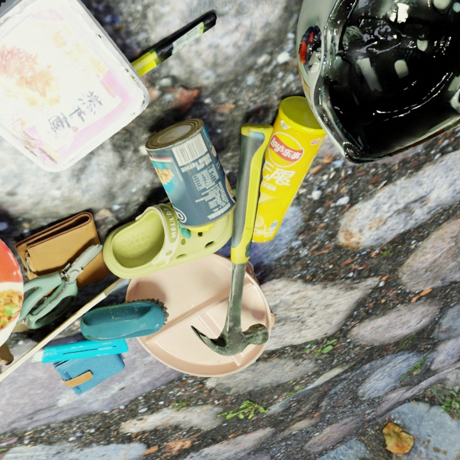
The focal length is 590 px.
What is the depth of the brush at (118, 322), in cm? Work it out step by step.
Edges: (80, 327), (167, 314)
Physical span across the view ≈ 13.4 cm
Span in pixels = √((167 - 80)² + (327 - 314)²) = 88 px
Depth = focal length · physical span / span in pixels = 590 · 13.4 / 88 = 89.8 cm
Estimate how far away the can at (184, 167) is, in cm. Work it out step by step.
Edges: (170, 125), (211, 222)
Physical span across the view ≈ 12.4 cm
Span in pixels = √((211 - 170)² + (222 - 125)²) = 105 px
Depth = focal length · physical span / span in pixels = 590 · 12.4 / 105 = 69.7 cm
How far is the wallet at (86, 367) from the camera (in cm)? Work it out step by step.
Edges: (56, 371), (126, 342)
Physical span across the view ≈ 13.3 cm
Span in pixels = √((126 - 56)² + (371 - 342)²) = 76 px
Depth = focal length · physical span / span in pixels = 590 · 13.3 / 76 = 103.2 cm
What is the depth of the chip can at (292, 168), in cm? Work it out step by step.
Edges: (303, 96), (255, 242)
Physical span across the view ≈ 21.1 cm
Span in pixels = √((303 - 255)² + (242 - 96)²) = 154 px
Depth = focal length · physical span / span in pixels = 590 · 21.1 / 154 = 80.8 cm
